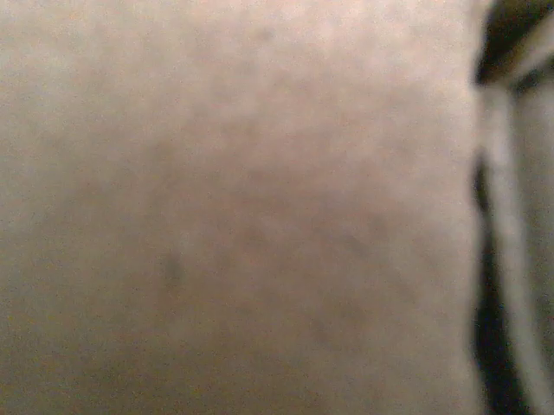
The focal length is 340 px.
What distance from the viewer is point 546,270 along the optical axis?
19.7 cm
